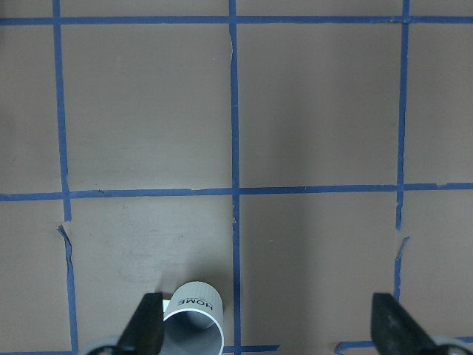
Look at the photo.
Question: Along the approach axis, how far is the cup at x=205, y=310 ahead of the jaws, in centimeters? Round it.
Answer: 25 centimeters

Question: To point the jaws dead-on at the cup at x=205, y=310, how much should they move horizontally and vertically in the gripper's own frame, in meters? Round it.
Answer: 0.05 meters to the left / 0.13 meters down

